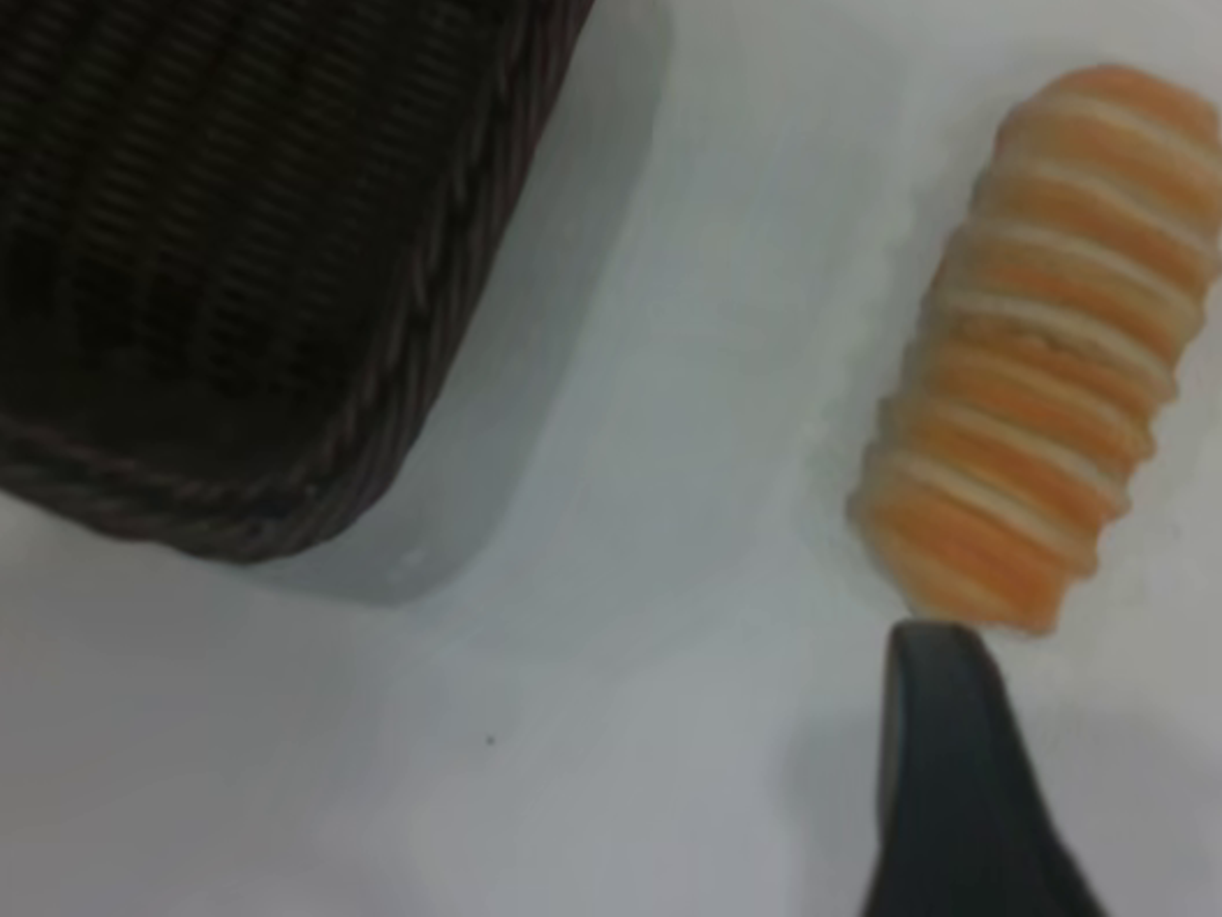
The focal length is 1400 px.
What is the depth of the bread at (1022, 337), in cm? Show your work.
Actual size ≈ 6.2 cm
Edges: (928, 300), (1173, 398)
Size in the image = √((1173 − 928)² + (398 − 300)²) = 264 px
Distance = focal length × actual size ÷ size in the image = 1400 × 6.2 ÷ 264 = 32.9 cm
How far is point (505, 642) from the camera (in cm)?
35.9
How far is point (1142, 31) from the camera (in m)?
0.395
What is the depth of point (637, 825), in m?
0.345
